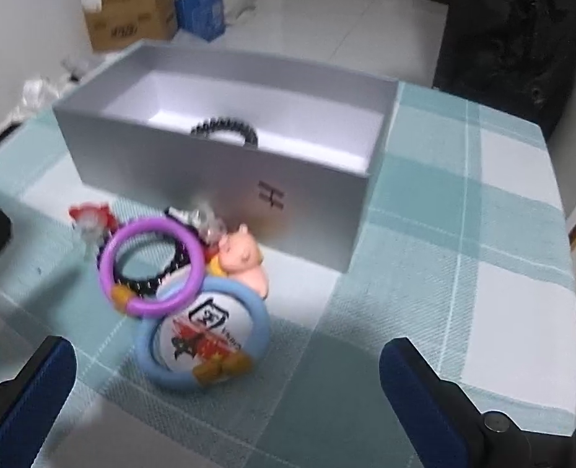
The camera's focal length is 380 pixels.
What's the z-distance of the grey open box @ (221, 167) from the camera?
approximately 17 cm
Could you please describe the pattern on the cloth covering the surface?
The cloth has a pattern of large blue-green and white checks.
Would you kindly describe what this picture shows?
A grey open container with a small black item inside sits on a cloth-covered surface, with a cluster of colourful rings and small trinkets beside it and dark gripper fingertips at the edges of the view.
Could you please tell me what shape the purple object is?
The purple object is shaped like a ring.
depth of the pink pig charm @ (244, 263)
approximately 17 cm
